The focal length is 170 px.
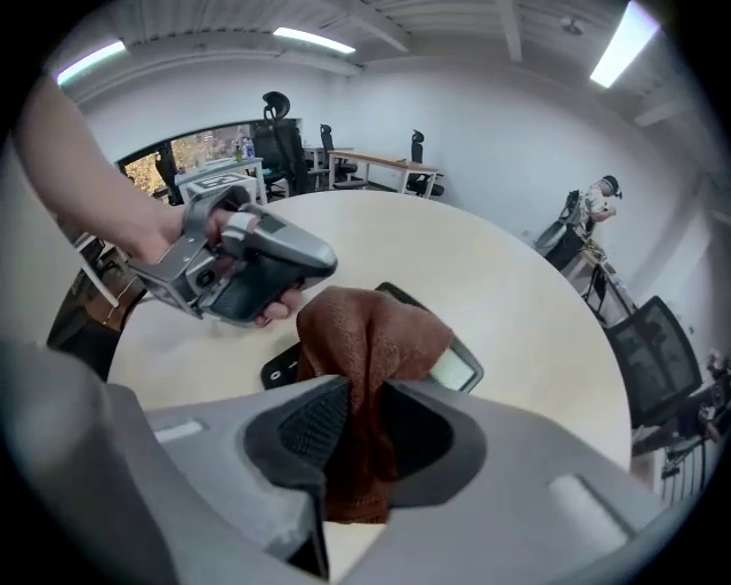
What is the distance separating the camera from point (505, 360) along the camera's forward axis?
18.7cm

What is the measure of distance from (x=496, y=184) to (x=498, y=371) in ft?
10.041

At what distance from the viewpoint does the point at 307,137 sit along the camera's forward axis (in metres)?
2.867

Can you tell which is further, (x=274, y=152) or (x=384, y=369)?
(x=274, y=152)

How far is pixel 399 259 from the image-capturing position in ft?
0.999

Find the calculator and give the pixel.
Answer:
[459,369]

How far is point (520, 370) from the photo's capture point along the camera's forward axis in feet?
0.577

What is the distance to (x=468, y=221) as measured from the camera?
1.603 ft

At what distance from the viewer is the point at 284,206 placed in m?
0.400

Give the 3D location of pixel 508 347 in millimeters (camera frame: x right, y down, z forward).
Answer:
(205, 80, 201)

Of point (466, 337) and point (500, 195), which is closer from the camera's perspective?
point (466, 337)

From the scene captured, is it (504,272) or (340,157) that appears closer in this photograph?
(504,272)

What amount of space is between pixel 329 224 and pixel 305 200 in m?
0.155

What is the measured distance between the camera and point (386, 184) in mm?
3148

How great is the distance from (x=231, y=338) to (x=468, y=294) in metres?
0.341

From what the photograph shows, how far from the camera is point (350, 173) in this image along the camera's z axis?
281.2 cm

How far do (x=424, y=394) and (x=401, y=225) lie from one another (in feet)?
1.260

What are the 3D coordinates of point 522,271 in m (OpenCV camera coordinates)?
(0.384, -0.052, 0.338)
